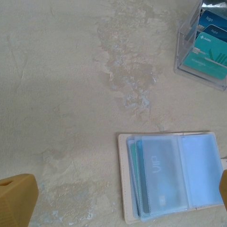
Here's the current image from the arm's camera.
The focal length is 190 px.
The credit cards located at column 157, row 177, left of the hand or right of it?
right
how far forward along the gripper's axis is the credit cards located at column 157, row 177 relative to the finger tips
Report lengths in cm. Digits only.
10.3
